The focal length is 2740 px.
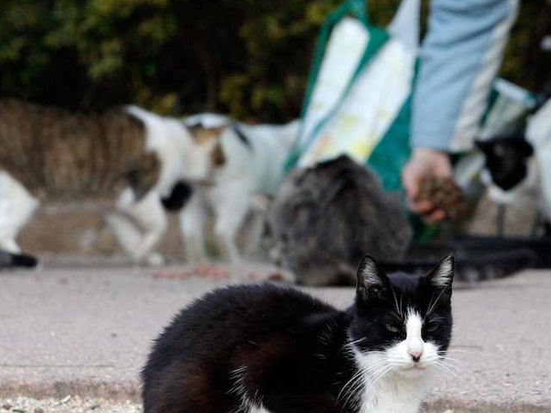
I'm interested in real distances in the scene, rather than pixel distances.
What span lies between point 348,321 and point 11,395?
1.82 meters

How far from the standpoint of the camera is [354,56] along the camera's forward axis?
569 inches

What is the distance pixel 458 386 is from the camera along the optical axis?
6.99 m

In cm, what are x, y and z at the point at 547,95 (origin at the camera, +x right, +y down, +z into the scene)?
(127, -52, 1290)

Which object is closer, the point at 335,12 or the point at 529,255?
the point at 529,255

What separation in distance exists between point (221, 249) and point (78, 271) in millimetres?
2144

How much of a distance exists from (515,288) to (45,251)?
21.3ft

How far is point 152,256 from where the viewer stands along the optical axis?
15469mm

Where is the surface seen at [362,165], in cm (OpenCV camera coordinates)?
(40, -19, 1265)

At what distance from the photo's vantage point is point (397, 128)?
14.1 m

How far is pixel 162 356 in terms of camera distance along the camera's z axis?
5640mm

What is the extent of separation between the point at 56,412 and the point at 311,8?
1017 centimetres

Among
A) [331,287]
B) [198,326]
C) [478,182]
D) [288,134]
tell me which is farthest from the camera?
[288,134]

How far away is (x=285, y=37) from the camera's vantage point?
18.6m

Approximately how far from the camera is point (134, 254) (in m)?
15.6

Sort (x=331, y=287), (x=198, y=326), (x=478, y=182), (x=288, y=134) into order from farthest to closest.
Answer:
(x=288, y=134) → (x=478, y=182) → (x=331, y=287) → (x=198, y=326)

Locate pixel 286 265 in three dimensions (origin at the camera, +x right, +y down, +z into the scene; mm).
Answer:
(50, 266, 12453)

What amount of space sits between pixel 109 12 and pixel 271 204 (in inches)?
157

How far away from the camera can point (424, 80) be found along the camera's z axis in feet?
43.0

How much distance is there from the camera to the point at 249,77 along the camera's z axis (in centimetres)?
1937

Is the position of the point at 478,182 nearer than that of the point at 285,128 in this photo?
Yes

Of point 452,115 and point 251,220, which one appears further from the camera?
point 251,220

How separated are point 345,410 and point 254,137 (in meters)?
11.0
